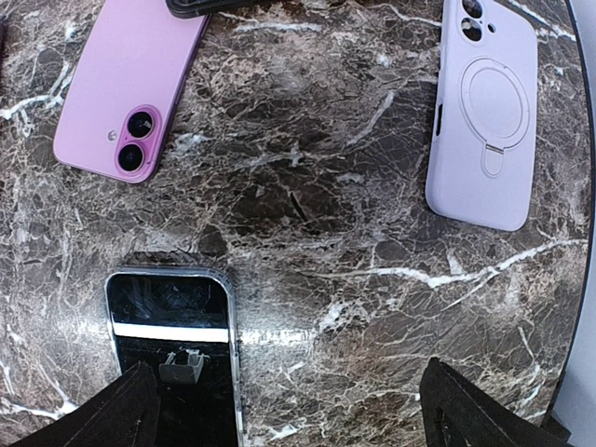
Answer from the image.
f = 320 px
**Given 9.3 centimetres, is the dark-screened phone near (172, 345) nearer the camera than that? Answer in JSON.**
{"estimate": false}

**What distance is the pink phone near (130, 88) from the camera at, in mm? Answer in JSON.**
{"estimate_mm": 147}

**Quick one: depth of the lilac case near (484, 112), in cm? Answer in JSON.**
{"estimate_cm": 15.5}

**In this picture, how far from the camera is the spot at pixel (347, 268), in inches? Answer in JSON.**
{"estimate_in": 6.8}

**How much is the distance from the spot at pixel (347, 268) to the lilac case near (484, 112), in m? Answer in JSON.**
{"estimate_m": 0.123}

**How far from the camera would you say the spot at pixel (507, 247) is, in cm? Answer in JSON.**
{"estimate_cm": 17.8}

